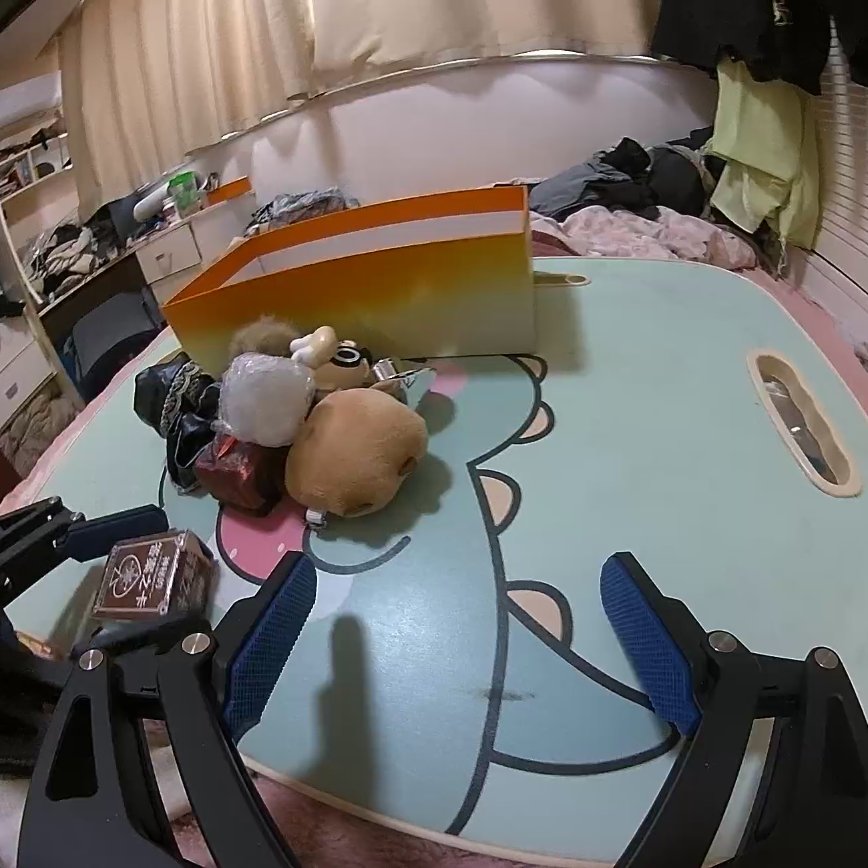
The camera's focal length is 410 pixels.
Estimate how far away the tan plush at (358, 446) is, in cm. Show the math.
Actual size ≈ 4.8 cm
Edges: (316, 510), (392, 397)
Size in pixels = √((392 - 316)² + (510 - 397)²) = 136 px
Distance = focal length · actual size / size in pixels = 410 · 4.8 / 136 = 14.5 cm
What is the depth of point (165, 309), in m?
0.206
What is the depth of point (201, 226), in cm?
110.2
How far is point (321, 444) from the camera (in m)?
0.136
